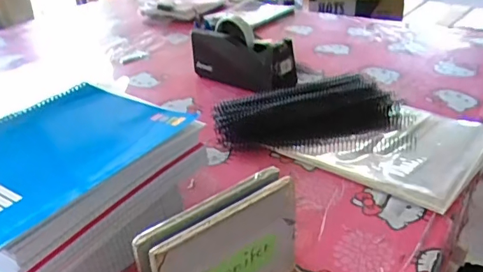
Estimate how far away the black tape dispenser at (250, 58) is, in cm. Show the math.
Edges: (191, 38), (296, 68)
Actual size ≈ 20.8 cm
Size in pixels = √((296 - 191)² + (68 - 38)²) = 109 px
Focal length ≈ 480 px
Depth = focal length × actual size / size in pixels = 480 × 20.8 / 109 = 91.6 cm
